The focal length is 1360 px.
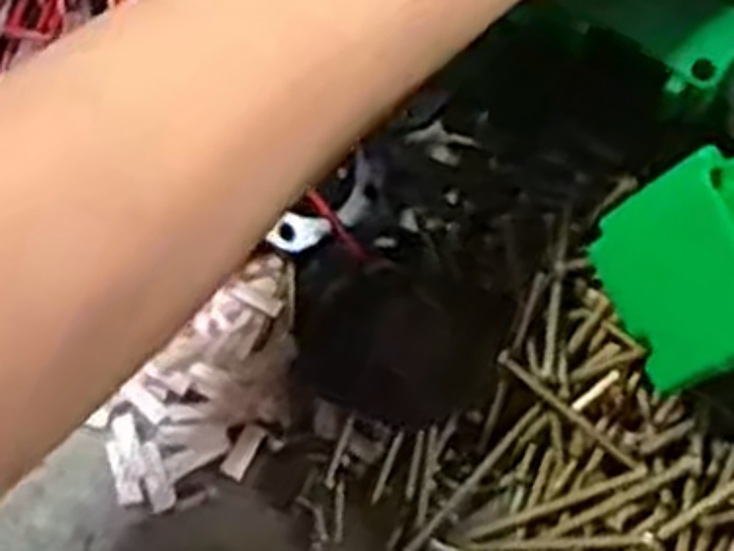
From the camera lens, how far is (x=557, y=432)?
407mm

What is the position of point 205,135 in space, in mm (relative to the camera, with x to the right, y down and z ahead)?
(-35, -31, 293)

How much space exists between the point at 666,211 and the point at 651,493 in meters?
0.088

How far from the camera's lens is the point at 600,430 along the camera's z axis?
0.401 meters

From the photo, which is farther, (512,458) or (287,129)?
(512,458)

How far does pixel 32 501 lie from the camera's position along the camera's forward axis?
1.352 feet

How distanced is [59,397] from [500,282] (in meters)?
0.180

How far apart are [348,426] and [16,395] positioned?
0.513 feet

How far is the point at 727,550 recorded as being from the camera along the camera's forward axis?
15.36 inches

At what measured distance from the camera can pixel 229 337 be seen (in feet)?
1.394

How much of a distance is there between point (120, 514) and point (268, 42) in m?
0.169

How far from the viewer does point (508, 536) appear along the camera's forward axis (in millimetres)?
406

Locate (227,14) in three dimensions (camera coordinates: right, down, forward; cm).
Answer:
(-3.2, -6.1, 31.0)

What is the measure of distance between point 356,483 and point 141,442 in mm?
67

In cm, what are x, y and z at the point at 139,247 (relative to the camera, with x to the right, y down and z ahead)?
(-4.7, -0.6, 28.0)

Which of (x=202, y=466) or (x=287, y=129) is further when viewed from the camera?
(x=202, y=466)

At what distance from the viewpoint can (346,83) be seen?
1.031 feet

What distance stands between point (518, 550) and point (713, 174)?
131mm

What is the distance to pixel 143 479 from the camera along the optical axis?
0.414 meters

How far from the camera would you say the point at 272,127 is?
30.1cm
